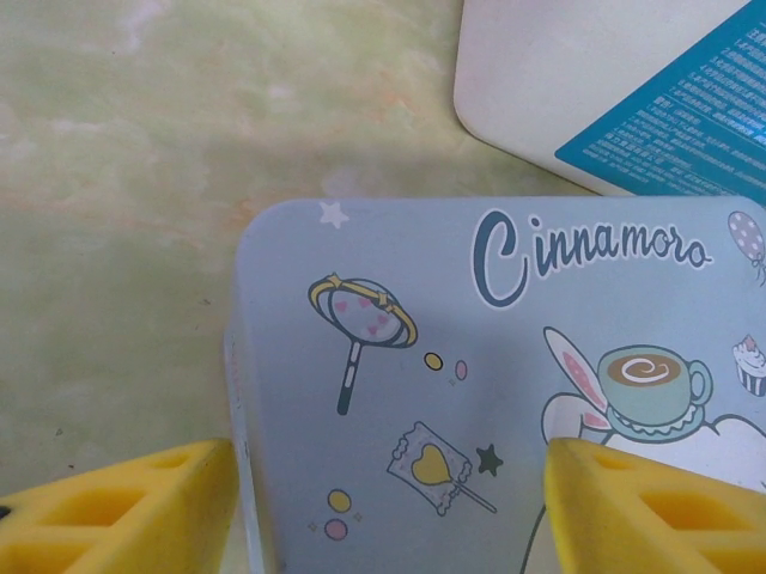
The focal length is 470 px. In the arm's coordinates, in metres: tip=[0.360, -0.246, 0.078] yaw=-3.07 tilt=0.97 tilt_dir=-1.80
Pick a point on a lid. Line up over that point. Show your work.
Lid: pixel (503, 396)
Where the gripper would land: (388, 433)
Gap right in the image ≈ 0.023 m
Gap up in the image ≈ 0.007 m
Image right, in the arm's axes = (cos(yaw), sin(yaw)) = (cos(-3.07), sin(-3.07)) = (-0.997, -0.072)
Image up, in the arm's axes = (-sin(yaw), cos(yaw)) = (0.072, -0.997)
Move = gap right · image right + gap up · image up = 0.023 · (-0.997, -0.072) + 0.007 · (0.072, -0.997) = (-0.022, -0.009) m
Goal = tip + move = (0.360, -0.246) + (-0.022, -0.009) = (0.338, -0.255) m
Length of the move = √((-0.022)² + (-0.009)²) = 0.024 m
Already lined up (within 0.02 m)? 0.024 ≥ 0.02, so no
